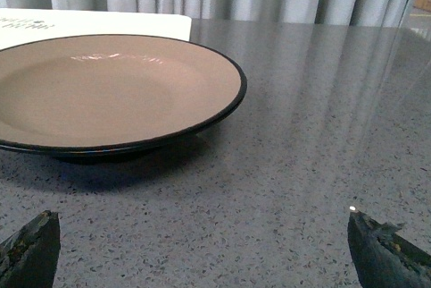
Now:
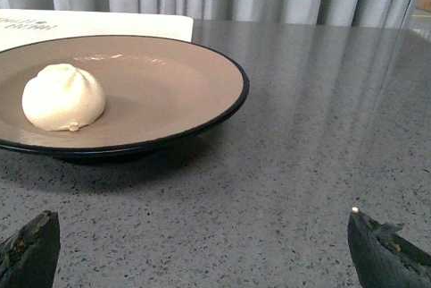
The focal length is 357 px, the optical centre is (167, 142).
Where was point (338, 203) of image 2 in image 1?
[336, 202]
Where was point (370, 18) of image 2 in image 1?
[368, 17]
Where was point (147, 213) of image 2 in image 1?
[144, 212]
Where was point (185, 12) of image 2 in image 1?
[183, 12]
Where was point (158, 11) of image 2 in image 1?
[156, 10]
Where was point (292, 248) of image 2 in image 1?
[289, 247]
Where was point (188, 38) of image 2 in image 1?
[186, 38]
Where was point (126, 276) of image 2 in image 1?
[123, 276]
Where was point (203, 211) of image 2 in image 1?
[201, 210]
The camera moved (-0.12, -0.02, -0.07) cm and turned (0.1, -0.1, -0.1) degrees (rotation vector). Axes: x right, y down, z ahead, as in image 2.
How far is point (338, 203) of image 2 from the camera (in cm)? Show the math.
Match in image 1: (336, 202)
Lens distortion: small
Without the rotation = (336, 202) rotated by (-0.1, 0.1, 0.1) degrees = (337, 203)
Parallax in x = 337 − 338 = -1 px, too small to triangulate
Depth ≈ 22.0 cm
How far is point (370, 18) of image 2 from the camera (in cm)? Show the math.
Match in image 1: (368, 17)
Lens distortion: small
Without the rotation = (368, 17) rotated by (-0.1, 0.1, 0.1) degrees = (369, 18)
Parallax in x = 369 − 370 = -1 px, too small to triangulate
Depth ≈ 66.3 cm
